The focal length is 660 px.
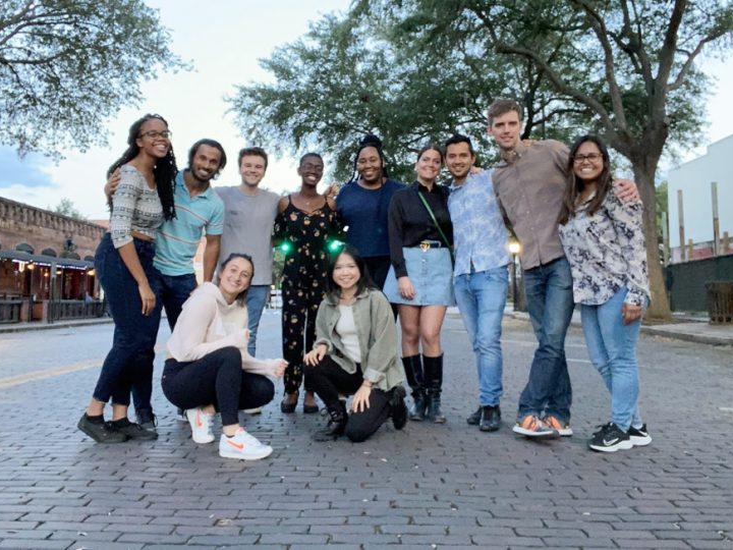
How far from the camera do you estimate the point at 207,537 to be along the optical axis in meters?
2.53

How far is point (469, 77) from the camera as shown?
2184 centimetres

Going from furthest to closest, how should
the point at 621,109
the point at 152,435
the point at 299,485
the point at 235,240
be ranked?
the point at 621,109, the point at 235,240, the point at 152,435, the point at 299,485

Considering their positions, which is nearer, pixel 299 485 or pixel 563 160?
pixel 299 485

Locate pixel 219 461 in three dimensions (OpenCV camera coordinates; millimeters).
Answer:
(-831, 1055, 3689)

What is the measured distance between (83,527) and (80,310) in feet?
98.2

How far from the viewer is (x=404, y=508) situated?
287 centimetres

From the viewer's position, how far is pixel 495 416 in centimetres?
456

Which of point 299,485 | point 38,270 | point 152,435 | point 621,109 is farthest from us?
point 38,270

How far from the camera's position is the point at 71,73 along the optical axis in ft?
68.0

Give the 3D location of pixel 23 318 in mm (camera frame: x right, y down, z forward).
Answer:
(-13406, 1694, 25421)

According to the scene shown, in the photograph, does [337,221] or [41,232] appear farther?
[41,232]

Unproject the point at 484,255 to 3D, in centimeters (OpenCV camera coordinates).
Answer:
(82, -14, 462)

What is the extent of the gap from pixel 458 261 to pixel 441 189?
0.62 meters

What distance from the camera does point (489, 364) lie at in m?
4.58

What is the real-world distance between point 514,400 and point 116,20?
19007mm

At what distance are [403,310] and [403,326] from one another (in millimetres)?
141

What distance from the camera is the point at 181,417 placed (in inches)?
198

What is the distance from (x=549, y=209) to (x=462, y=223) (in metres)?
0.67

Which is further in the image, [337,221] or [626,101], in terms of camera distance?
[626,101]

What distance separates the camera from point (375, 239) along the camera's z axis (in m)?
5.23

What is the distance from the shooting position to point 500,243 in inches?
184

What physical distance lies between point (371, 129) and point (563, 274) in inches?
822
